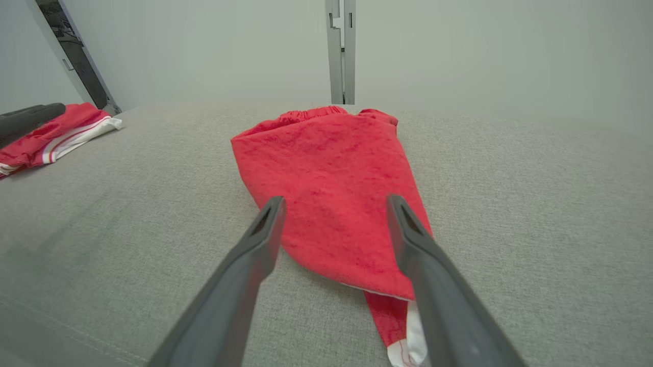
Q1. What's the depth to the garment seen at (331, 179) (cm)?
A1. 21.7 centimeters

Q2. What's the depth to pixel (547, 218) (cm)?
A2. 23.2 centimeters

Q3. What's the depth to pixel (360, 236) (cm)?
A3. 18.9 centimeters

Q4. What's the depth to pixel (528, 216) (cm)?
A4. 23.4 centimeters

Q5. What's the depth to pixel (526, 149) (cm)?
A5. 32.5 centimeters

